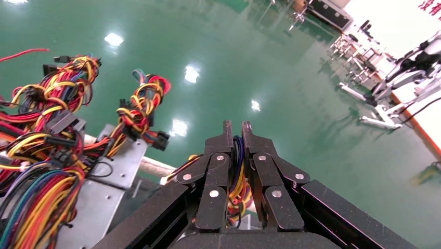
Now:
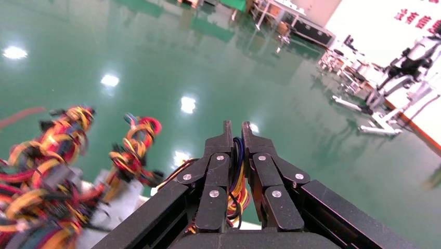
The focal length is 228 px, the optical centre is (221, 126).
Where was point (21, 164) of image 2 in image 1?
[24, 106]
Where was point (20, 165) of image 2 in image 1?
[23, 107]
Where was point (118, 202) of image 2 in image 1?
[122, 158]
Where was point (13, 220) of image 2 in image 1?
[16, 160]
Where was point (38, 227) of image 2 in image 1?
[41, 170]
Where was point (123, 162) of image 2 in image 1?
[130, 119]
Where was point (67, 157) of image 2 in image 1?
[71, 105]
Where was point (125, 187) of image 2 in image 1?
[129, 143]
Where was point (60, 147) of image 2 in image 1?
[64, 94]
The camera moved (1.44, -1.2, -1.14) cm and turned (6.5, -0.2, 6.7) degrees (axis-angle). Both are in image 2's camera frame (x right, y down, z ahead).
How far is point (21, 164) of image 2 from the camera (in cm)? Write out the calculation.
Match in image 1: (24, 106)
Lens distortion: small
With the camera's turn undone = (24, 106) rotated by (-6.5, 0.2, -6.7) degrees = (25, 155)
Shift in y = 155 - 164 = -9 px, too small to triangulate
Depth by eye ~ 25.7 cm
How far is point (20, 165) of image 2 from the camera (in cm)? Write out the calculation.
Match in image 1: (23, 107)
Lens distortion: small
With the camera's turn undone = (23, 107) rotated by (-6.5, 0.2, -6.7) degrees = (24, 156)
Shift in y = 156 - 165 = -9 px, too small to triangulate
Depth by eye ~ 25.7 cm
